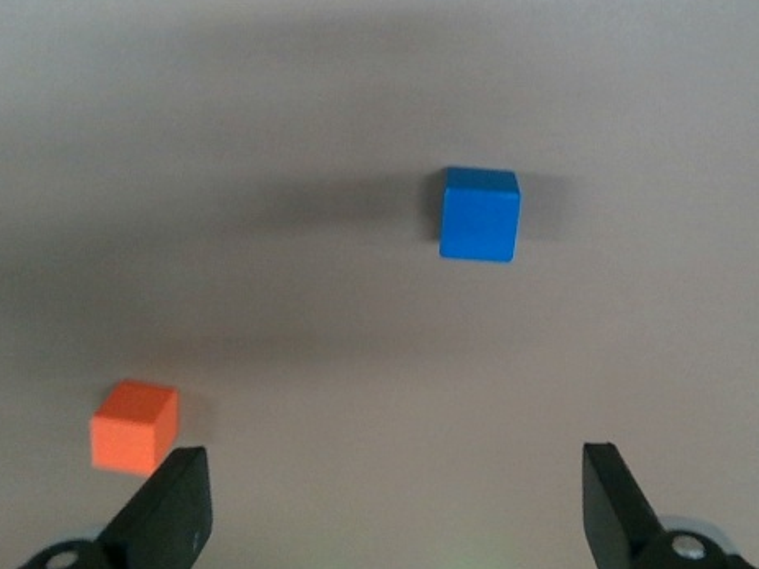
Tell me the distance from the viewpoint to the small matte deep blue cube seen at 484,197. I need it in inches. Seen from the camera, the small matte deep blue cube seen at 484,197 lies at a depth of 16.3 inches.
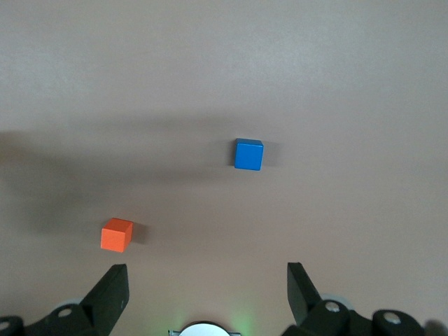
Tell me the distance from the viewpoint to the small matte deep blue cube seen at 249,150. I need it in inches. Seen from the camera, the small matte deep blue cube seen at 249,150 lies at a depth of 20.0 inches.
